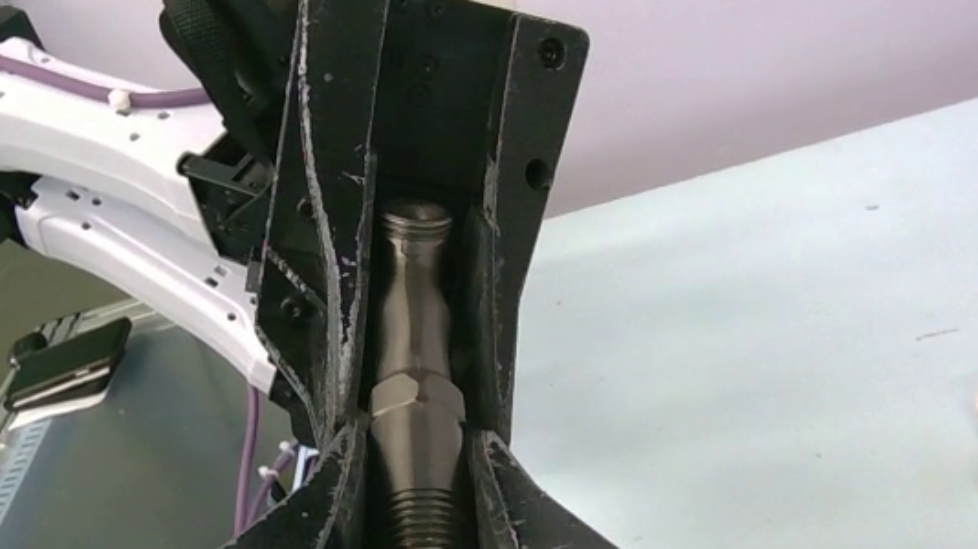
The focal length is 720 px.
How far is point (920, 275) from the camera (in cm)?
50.3
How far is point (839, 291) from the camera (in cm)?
51.9
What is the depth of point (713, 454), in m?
0.472
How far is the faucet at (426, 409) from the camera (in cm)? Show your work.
Physical size ~ 1.9 cm
Edge pixels: (369, 409), (464, 409)
Apparent size = 464 - 369 = 95 px
Distance = focal length * physical size / apparent size = 720 * 1.9 / 95 = 14.4 cm
